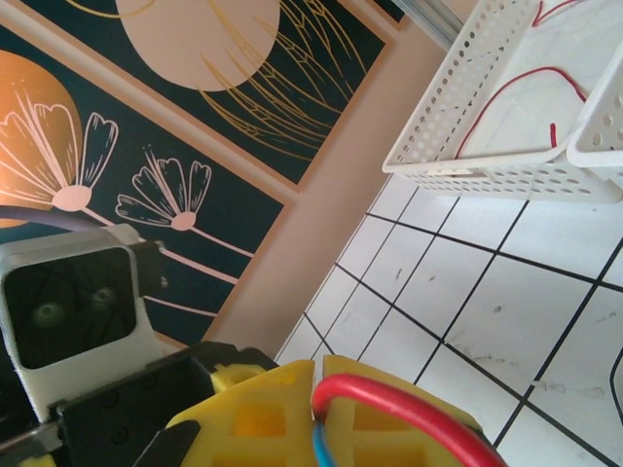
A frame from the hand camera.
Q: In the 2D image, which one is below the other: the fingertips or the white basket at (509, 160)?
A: the fingertips
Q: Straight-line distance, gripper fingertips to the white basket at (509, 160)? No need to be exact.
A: 11 inches
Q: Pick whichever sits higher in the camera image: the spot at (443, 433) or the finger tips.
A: the finger tips
